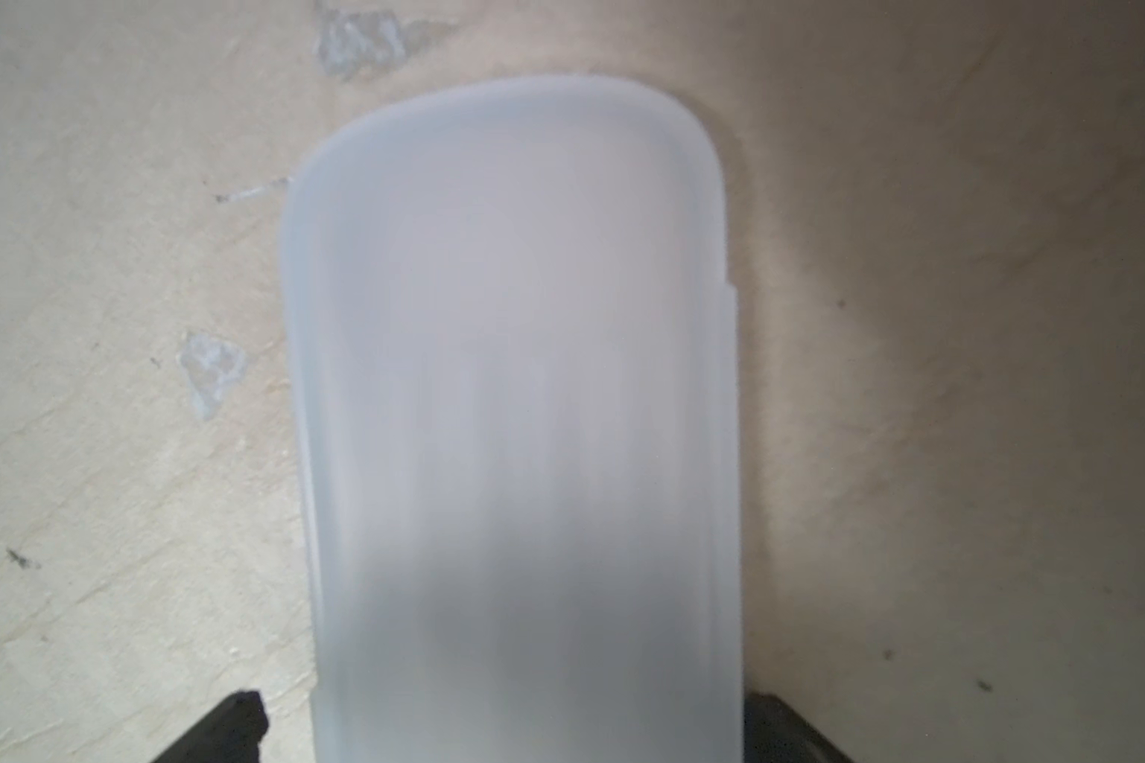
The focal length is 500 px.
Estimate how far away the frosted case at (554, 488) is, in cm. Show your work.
Real span ≈ 8.9 cm
Edge pixels: (306, 500), (739, 480)
Apparent span = sqrt((739 - 306)^2 + (500 - 480)^2) = 433 px
Depth = focal length * real span / apparent span = 500 * 8.9 / 433 = 10.3 cm
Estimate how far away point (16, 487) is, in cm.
12.4
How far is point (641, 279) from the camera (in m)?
0.093
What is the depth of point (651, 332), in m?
0.094
